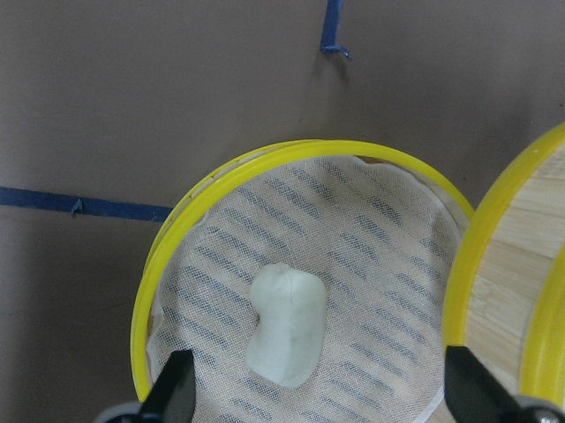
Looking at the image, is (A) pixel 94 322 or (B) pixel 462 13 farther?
(B) pixel 462 13

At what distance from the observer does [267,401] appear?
26.3 centimetres

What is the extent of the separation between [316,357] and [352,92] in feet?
0.569

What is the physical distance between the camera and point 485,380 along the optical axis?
0.387 feet

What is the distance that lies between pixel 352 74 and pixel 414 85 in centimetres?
4.7

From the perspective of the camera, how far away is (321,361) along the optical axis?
0.269m

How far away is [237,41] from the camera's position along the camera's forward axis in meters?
0.251

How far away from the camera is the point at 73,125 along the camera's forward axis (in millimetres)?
238

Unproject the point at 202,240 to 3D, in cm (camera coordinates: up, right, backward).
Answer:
(-1.7, -4.9, -23.1)

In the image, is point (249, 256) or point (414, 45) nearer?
point (249, 256)

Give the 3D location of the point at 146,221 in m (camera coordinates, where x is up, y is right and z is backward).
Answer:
(-0.007, -0.090, -0.257)

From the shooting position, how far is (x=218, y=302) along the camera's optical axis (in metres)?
0.243

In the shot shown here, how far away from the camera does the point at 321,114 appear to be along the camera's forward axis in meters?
0.272

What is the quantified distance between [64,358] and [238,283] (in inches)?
4.95

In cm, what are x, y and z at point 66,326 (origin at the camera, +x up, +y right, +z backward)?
(-7.3, -14.0, -25.9)

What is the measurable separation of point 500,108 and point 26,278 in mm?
342

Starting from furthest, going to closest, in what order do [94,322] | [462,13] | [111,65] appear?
[462,13] > [94,322] > [111,65]

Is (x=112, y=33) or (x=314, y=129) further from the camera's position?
(x=314, y=129)

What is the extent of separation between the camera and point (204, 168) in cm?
26.0

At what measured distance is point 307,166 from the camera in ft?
0.789

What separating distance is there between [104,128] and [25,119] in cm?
4.2

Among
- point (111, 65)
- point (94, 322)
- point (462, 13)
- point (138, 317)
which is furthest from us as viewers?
point (462, 13)
